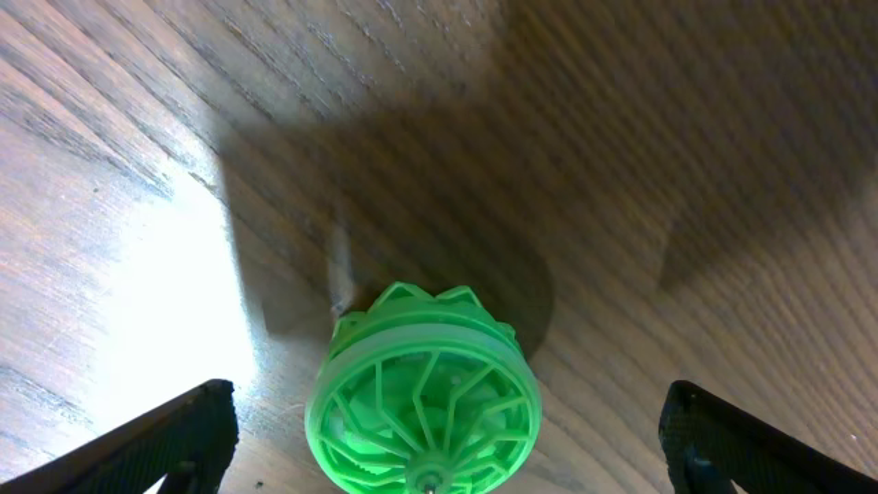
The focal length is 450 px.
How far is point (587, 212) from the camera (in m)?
0.106
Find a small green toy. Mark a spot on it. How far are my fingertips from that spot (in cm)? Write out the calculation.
Where the fingertips would meet: at (437, 405), depth ≈ 9.5 cm
Small green toy: at (425, 409), depth ≈ 9.2 cm
Ahead = object depth - fingertip depth = 9.2 - 9.5 = -0.3 cm
Right of the fingertips ≈ -0.2 cm
Down from the fingertips ≈ 0.0 cm
Distance = sqrt(ahead^2 + right^2 + down^2) = sqrt((-0.3)^2 + (-0.2)^2 + 0.0^2) = 0.4 cm
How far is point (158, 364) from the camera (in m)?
0.114
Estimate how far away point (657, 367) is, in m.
0.127
